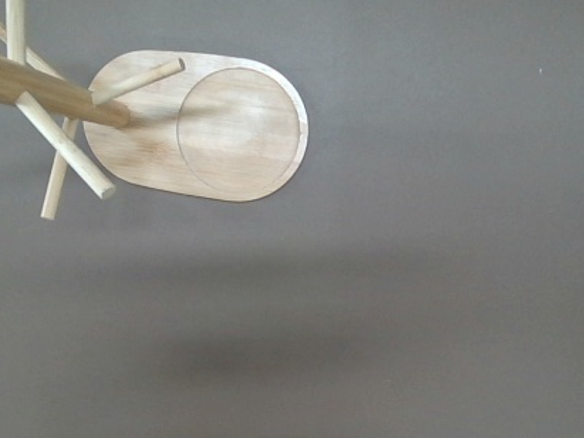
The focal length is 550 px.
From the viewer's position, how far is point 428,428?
23.42 inches

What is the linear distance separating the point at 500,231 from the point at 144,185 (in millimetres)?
364

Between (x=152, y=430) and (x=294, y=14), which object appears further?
(x=152, y=430)

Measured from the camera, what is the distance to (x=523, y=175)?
1.860 ft

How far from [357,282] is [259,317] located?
0.109 meters

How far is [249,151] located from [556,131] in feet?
0.999

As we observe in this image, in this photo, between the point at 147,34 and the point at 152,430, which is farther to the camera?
the point at 152,430

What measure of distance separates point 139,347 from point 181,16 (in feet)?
1.094

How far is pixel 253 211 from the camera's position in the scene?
0.557 meters

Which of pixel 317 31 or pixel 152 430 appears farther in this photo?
pixel 152 430

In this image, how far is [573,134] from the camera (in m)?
0.565

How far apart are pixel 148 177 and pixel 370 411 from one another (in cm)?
34.2

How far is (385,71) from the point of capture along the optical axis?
54.8 centimetres

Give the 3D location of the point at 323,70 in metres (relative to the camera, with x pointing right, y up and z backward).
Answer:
(0.029, 0.142, -0.545)

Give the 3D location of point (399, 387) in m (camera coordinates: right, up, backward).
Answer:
(0.117, -0.183, -0.587)

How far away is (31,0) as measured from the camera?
525 millimetres

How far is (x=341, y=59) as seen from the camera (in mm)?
545

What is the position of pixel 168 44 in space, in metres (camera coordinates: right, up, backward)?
(-0.118, 0.165, -0.535)

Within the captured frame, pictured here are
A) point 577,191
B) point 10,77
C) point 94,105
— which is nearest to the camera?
point 10,77

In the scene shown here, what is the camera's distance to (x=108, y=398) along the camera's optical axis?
1.882 feet

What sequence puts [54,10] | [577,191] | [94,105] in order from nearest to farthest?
[94,105], [54,10], [577,191]

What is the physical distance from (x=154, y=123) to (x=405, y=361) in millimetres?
357

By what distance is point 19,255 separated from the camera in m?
0.552
